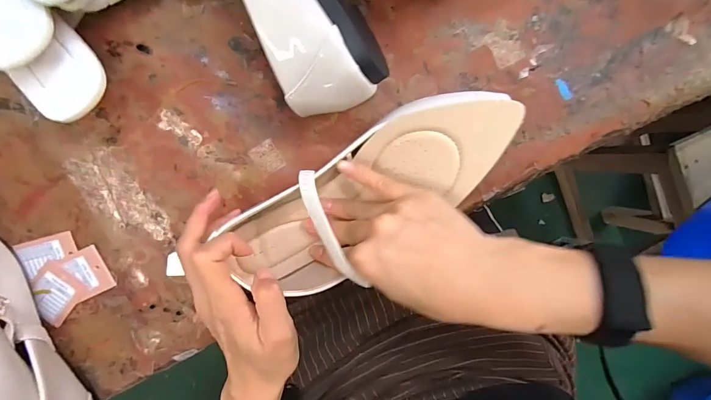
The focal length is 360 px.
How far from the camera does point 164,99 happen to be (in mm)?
299

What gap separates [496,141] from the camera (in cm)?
25.6

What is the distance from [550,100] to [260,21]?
0.834 ft

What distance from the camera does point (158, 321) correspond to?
1.045ft

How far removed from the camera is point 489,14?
31.7cm

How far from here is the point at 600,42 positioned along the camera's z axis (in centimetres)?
32.9

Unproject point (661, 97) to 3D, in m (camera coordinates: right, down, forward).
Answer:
(0.282, -0.094, 0.336)

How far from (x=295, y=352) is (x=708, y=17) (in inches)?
18.33

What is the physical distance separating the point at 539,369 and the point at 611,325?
0.186 meters

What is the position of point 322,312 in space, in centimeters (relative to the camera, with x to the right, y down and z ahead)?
(-3.6, 12.4, 40.3)

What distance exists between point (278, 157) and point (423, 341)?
237 mm

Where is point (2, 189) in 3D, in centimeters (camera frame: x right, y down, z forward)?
(-28.4, -0.8, 29.4)

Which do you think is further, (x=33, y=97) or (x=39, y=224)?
(x=39, y=224)

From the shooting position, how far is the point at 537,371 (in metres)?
0.353

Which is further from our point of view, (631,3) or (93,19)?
(631,3)

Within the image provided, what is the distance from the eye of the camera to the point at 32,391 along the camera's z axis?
25.9cm

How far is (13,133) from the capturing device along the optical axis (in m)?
0.294

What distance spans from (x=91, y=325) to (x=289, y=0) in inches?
12.32

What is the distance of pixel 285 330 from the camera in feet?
0.825

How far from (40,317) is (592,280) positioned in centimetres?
41.0

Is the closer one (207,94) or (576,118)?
(207,94)
